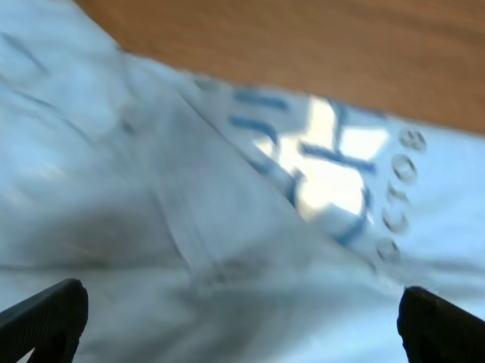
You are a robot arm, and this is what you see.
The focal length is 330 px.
> Give the along-axis distance from the fingertip plane to the cloth @ (224, 203). Measure in inches. A rough figure will do. Spell it out.
Four inches.
